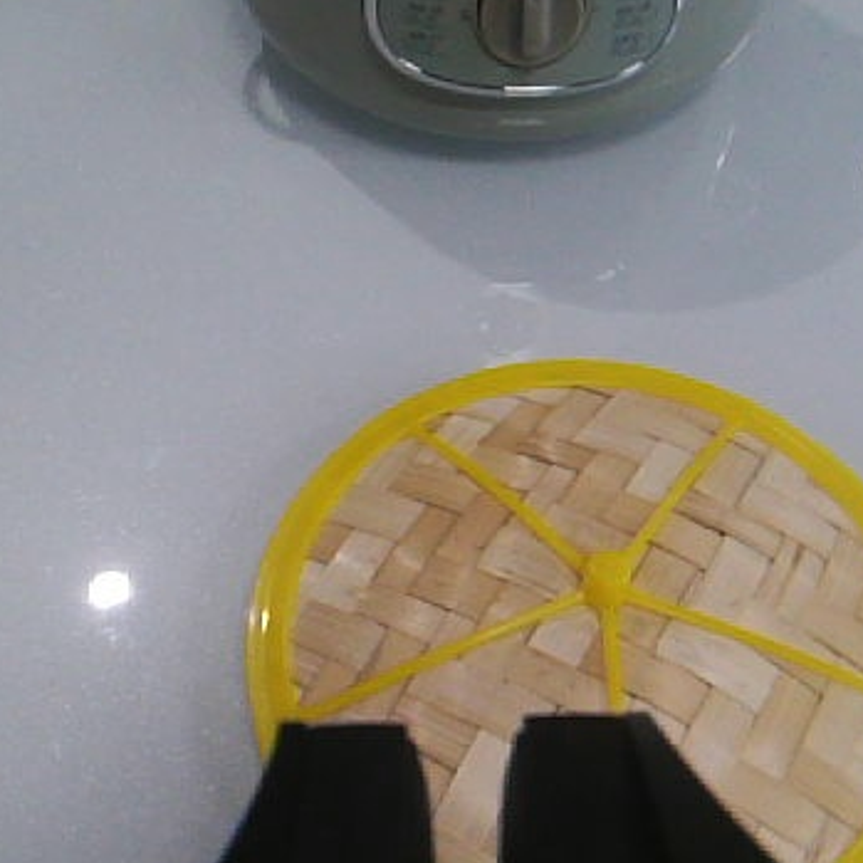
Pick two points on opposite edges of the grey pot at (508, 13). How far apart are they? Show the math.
Physical span ≈ 21.2 cm
Opposite edges: (263, 27), (750, 27)
Apparent span = 750 - 263 = 487 px
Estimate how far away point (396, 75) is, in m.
0.497
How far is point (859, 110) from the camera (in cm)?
57.5
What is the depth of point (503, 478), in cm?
40.5
